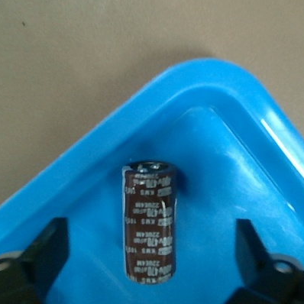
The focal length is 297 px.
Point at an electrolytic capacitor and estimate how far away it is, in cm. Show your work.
Pixel: (150, 224)
Edge pixels: (150, 161), (150, 284)
Apparent size = 284 - 161 = 123 px
True size ≈ 6.6 cm
Depth = focal length · true size / apparent size = 297 · 6.6 / 123 = 15.9 cm
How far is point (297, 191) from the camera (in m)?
0.160
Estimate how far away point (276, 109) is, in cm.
14.0
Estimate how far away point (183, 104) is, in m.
0.156
